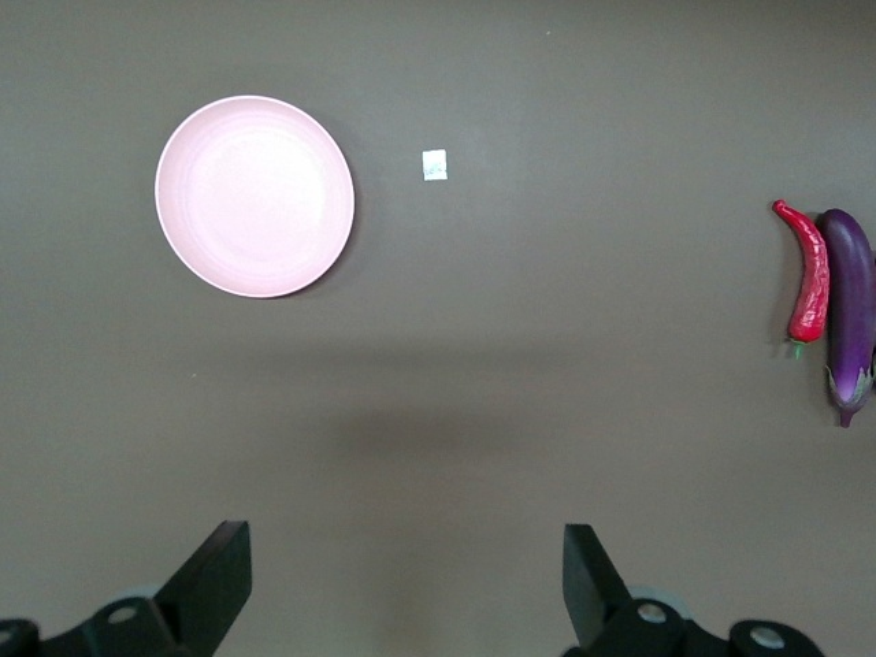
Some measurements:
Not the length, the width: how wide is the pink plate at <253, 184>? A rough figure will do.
Around 0.20 m
